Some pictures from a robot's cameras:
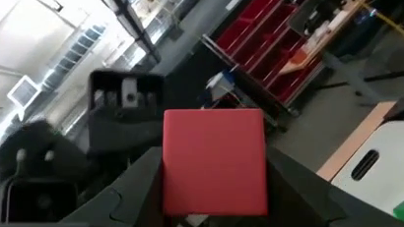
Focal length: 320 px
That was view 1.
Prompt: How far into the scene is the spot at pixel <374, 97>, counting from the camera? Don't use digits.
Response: Two hundred sixty-seven centimetres

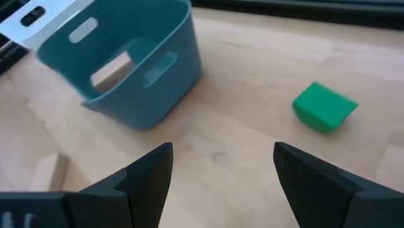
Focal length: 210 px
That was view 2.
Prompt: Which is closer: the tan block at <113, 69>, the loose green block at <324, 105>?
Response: The loose green block

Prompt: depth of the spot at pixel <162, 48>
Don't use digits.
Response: Eighteen centimetres

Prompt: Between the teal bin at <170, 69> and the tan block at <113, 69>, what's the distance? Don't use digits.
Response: Eleven centimetres

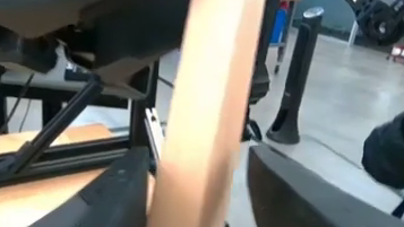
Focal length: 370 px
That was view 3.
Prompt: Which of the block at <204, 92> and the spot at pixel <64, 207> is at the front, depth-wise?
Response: The spot at pixel <64, 207>

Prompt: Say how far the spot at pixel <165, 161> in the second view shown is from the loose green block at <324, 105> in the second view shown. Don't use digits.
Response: Fourteen centimetres

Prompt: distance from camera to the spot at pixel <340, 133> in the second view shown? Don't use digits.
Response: Seventeen centimetres

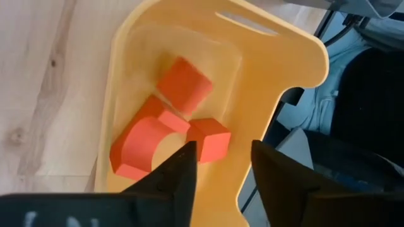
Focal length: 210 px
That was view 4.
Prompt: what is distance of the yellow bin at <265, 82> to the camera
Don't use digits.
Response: Eighteen centimetres

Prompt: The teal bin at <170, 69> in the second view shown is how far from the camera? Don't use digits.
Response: Twenty centimetres

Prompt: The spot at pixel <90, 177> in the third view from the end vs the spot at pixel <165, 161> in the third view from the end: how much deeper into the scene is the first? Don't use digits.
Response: Thirteen centimetres

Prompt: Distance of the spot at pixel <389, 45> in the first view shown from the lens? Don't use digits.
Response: Three hundred twenty-one centimetres

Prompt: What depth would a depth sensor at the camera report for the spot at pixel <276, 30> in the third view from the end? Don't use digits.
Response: Twenty-six centimetres

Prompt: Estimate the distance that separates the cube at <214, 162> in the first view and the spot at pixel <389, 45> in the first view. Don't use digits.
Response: Three hundred sixty-six centimetres

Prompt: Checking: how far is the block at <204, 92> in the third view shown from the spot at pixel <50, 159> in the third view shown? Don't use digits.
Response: Fifty-eight centimetres

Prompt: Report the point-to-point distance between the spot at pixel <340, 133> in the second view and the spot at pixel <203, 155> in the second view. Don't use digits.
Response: Twelve centimetres

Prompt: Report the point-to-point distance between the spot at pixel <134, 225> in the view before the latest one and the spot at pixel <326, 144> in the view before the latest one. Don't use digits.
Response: Three hundred fifteen centimetres

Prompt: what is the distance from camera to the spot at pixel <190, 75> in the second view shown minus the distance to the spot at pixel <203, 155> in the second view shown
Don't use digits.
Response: Three centimetres

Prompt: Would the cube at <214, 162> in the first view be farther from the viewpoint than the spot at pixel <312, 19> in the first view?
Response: No

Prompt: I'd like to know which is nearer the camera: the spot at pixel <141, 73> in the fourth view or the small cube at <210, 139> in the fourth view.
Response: The spot at pixel <141, 73> in the fourth view

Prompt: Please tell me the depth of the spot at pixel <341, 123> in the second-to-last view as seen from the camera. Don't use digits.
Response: Three hundred fifty-five centimetres

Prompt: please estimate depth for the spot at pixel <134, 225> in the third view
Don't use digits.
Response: Eight centimetres

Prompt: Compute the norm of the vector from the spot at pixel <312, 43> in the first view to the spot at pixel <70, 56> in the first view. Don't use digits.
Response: Two hundred seventy-two centimetres

